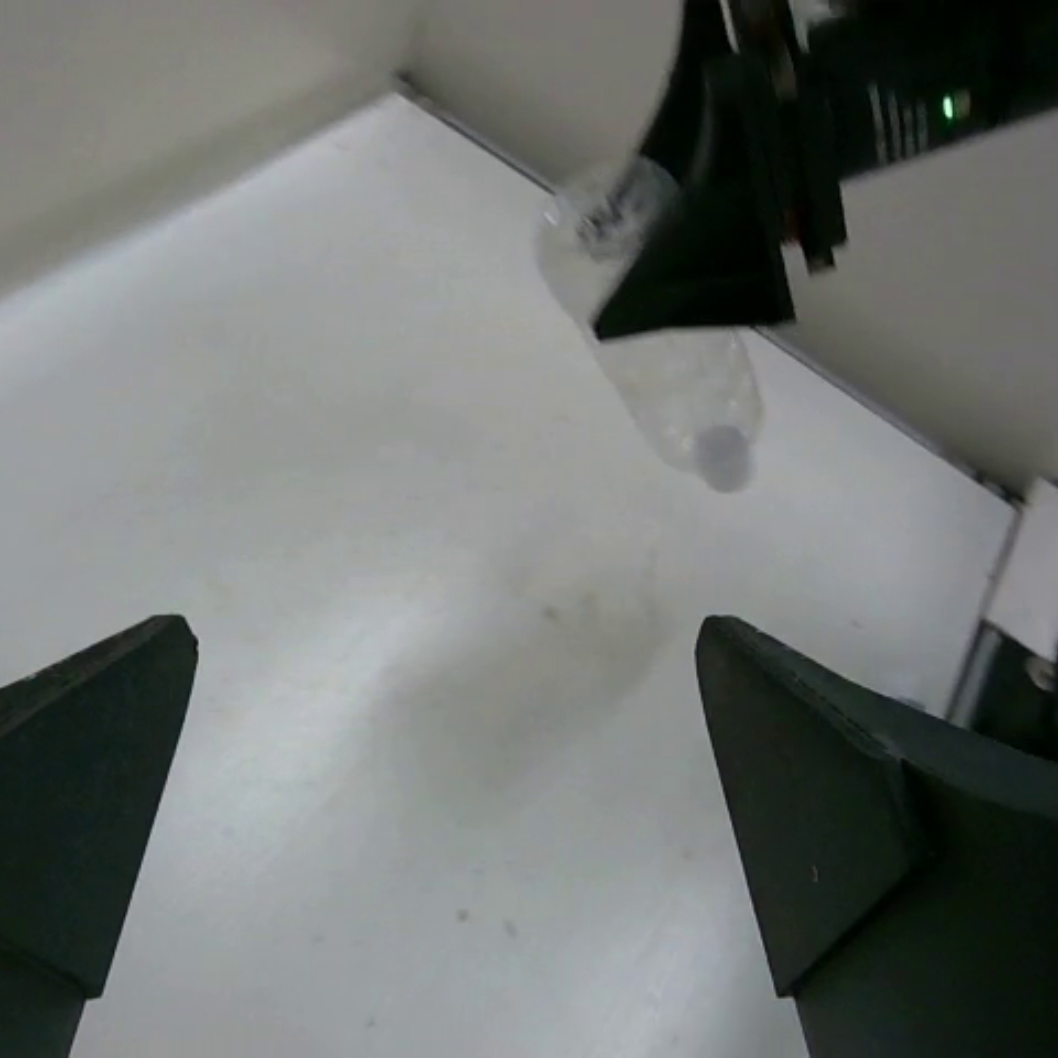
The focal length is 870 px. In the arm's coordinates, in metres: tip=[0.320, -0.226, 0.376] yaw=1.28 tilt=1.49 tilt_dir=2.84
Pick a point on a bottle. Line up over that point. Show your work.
Bottle: pixel (688, 386)
Where the gripper would land: (333, 959)
Offset right in the picture ≈ 0.132 m
Offset up in the picture ≈ 0.220 m
Picture right, in the arm's axes = (cos(yaw), sin(yaw)) = (cos(1.28), sin(1.28)) = (0.287, 0.958)
Picture up, in the arm's axes = (-sin(yaw), cos(yaw)) = (-0.958, 0.287)
Move = offset right × picture right + offset up × picture up = 0.132 × (0.287, 0.958) + 0.220 × (-0.958, 0.287) = (-0.173, 0.190) m
Target = tip + move = (0.320, -0.226) + (-0.173, 0.190) = (0.147, -0.036) m
Distance to move = √((-0.173)² + 0.190²) = 0.257 m
Lined up already (within 0.02 m)? 0.257 ≥ 0.02, so no
